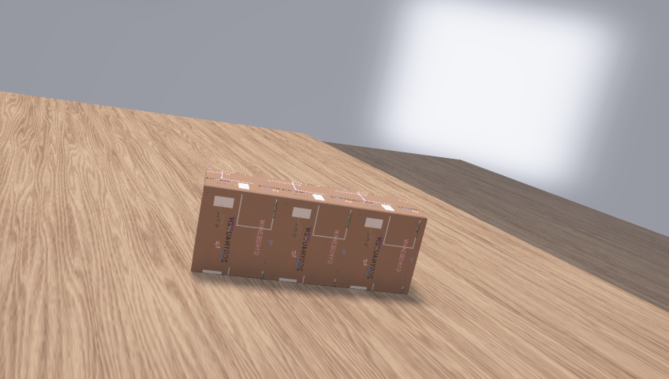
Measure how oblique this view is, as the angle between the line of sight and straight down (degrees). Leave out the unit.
77
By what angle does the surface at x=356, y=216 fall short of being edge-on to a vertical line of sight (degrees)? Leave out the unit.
0
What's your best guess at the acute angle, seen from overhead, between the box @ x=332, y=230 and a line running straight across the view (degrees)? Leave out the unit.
12
